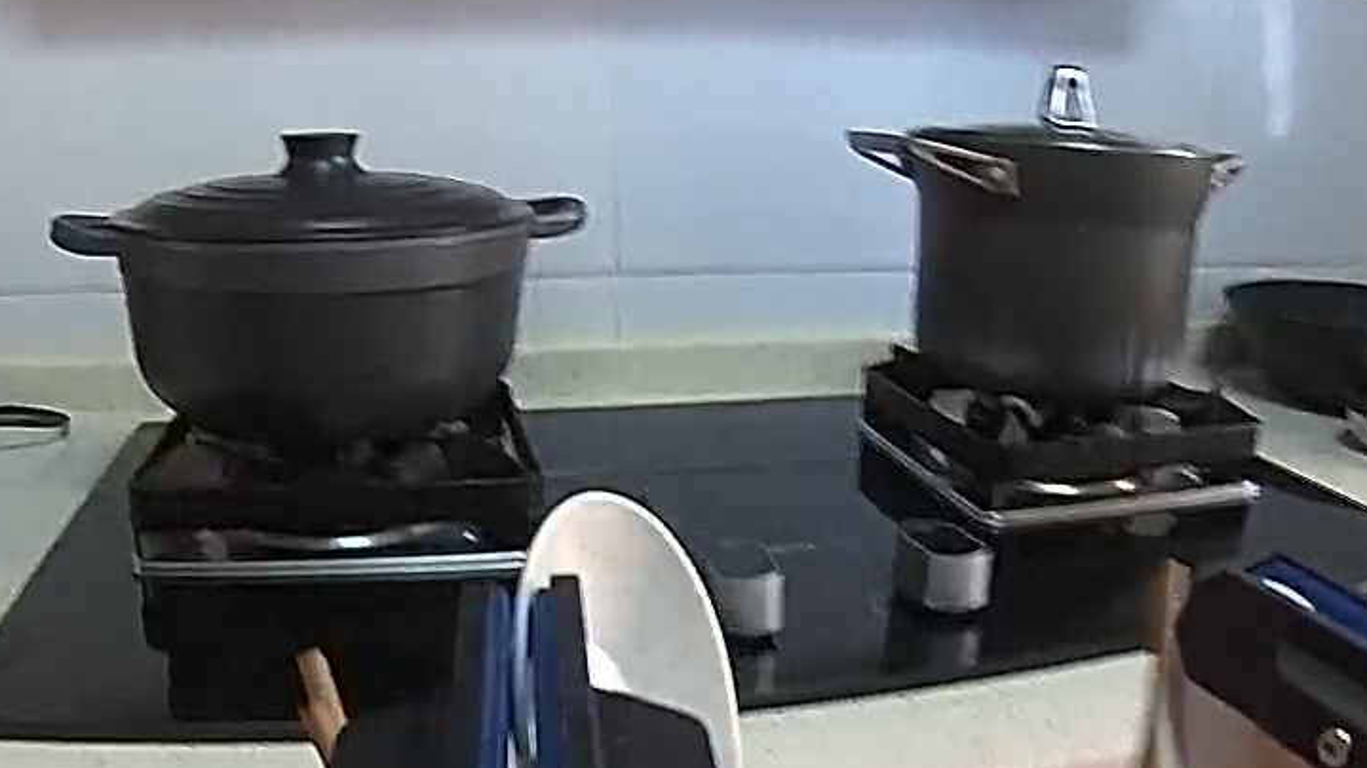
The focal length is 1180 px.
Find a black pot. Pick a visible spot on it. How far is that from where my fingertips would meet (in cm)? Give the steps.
Where the fingertips would meet: at (520, 633), depth ≈ 13.1 cm
Black pot: at (310, 307), depth ≈ 56.4 cm
Ahead = object depth - fingertip depth = 56.4 - 13.1 = 43.3 cm
Right of the fingertips ≈ -10.2 cm
Down from the fingertips ≈ -4.5 cm
Total distance = √(ahead² + right² + down²) = √(43.3² + (-10.2)² + (-4.5)²) = 44.7 cm
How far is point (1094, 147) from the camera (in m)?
0.609
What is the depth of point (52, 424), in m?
0.854
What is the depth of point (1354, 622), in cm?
13.5
